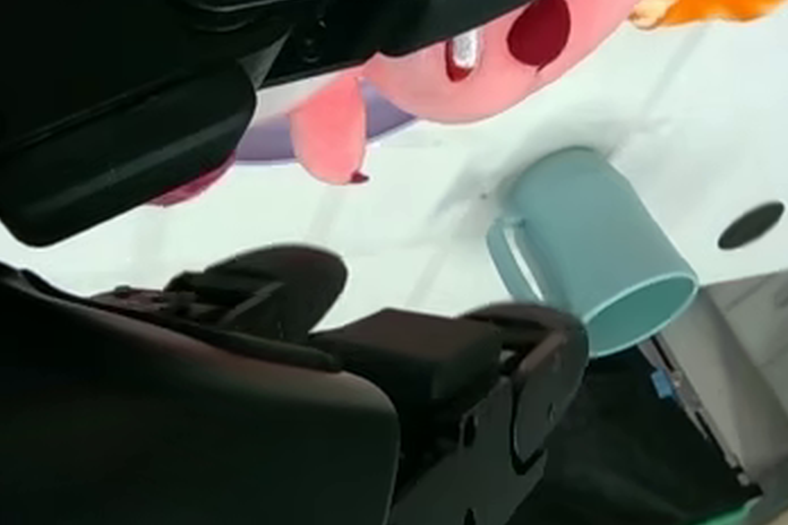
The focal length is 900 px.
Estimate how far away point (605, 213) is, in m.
0.471
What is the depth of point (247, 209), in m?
0.438
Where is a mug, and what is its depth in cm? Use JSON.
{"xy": [601, 259], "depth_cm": 45.4}
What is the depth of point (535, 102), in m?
0.456
